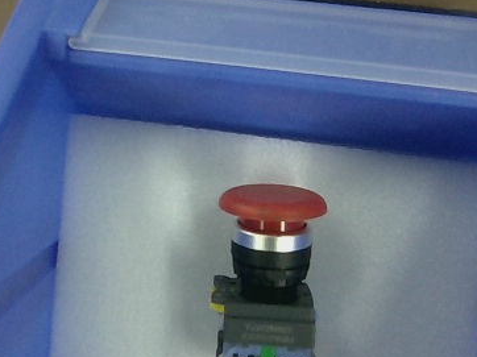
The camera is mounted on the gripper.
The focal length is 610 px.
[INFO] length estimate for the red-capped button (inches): 1.5
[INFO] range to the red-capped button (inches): 8.3
